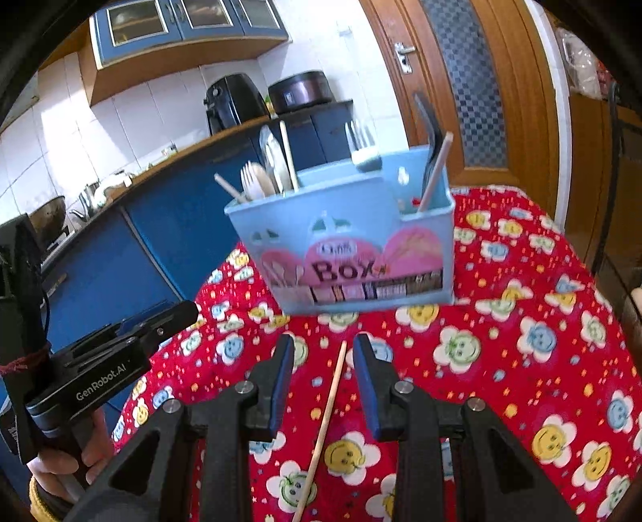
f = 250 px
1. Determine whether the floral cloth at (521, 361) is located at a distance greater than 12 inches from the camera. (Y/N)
N
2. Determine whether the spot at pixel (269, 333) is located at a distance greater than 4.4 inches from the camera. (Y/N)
Y
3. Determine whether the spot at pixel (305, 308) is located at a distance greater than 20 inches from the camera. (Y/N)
N
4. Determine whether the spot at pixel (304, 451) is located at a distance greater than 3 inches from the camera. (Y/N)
Y
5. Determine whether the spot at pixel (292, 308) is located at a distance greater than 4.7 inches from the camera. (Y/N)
Y
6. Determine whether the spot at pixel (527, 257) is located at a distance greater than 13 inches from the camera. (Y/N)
N
